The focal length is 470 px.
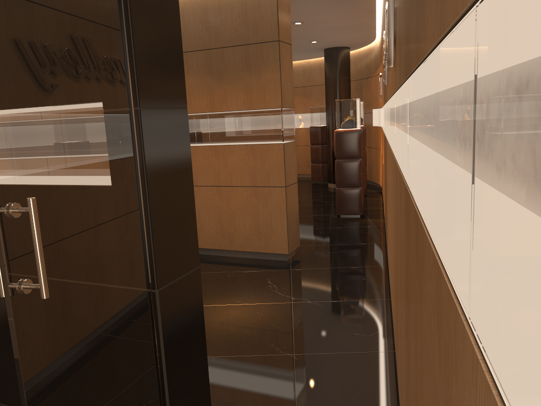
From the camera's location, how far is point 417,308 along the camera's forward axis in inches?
54.7

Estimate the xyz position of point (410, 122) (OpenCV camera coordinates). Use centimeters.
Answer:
(49, -28, 166)

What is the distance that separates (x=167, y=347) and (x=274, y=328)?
67.0 inches

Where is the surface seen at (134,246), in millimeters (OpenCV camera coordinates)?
(-620, 196, 2135)

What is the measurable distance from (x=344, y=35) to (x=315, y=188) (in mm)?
3761

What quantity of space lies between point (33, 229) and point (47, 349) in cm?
44

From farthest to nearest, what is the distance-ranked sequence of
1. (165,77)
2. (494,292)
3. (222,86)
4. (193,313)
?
(222,86), (193,313), (165,77), (494,292)

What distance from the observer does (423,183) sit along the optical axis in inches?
47.6

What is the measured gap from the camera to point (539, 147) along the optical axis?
0.35 meters

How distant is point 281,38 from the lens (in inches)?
210

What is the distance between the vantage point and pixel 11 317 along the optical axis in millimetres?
1422

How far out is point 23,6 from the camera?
58.2 inches

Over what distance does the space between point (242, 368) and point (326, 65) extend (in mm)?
9080

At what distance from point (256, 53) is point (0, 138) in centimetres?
436

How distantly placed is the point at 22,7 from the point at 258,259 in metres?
4.69

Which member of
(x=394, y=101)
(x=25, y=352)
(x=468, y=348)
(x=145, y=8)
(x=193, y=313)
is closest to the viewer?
(x=468, y=348)

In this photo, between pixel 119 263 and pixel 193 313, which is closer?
pixel 119 263

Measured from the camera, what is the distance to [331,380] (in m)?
3.12

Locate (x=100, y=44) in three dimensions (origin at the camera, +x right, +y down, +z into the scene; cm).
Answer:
(-69, -64, 189)

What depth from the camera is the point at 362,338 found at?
369 centimetres

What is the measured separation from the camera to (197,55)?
571cm

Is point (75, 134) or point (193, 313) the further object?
point (193, 313)
